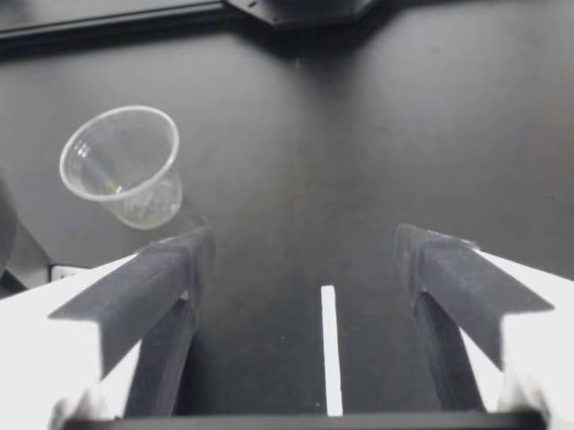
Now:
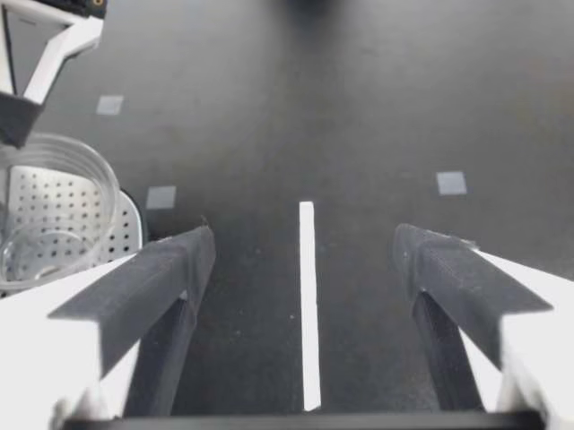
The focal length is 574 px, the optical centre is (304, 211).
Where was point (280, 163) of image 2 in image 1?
[302, 247]
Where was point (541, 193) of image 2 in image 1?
[557, 270]
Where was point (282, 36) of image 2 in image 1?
[300, 118]
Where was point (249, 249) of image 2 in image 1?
[275, 335]
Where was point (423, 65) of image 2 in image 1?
[437, 142]
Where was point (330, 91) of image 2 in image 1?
[348, 172]
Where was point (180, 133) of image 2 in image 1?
[207, 220]
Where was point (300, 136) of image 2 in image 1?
[320, 219]
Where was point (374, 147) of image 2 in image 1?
[392, 227]
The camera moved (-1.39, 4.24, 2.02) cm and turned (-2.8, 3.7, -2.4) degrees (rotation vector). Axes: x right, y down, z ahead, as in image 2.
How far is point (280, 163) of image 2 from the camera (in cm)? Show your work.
Same point in image 1: (302, 247)
Lens distortion: small
With the camera's turn undone = (302, 247) rotated by (2.8, -3.7, 2.4) degrees = (264, 218)
Disparity in y = 218 - 163 = 55 px
Pixels from centre = 218 - 211 = 7 px
Depth = (focal length · move down - pixels from centre · move ahead) / disparity = (574 · 4.24 - 7 · 2.02) / 55 = (2433.76 - 14.14) / 55 = 2419.62 / 55 = 44.0 cm
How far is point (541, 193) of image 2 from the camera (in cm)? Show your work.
Same point in image 1: (557, 270)
Lens distortion: small
With the camera's turn undone = (557, 270) rotated by (2.8, -3.7, 2.4) degrees = (511, 250)
Disparity in y = 250 - 193 = 57 px
Pixels from centre = 250 - 211 = 39 px
Depth = (focal length · move down - pixels from centre · move ahead) / disparity = (574 · 4.24 - 39 · 2.02) / 57 = (2433.76 - 78.78) / 57 = 2354.98 / 57 = 41.3 cm
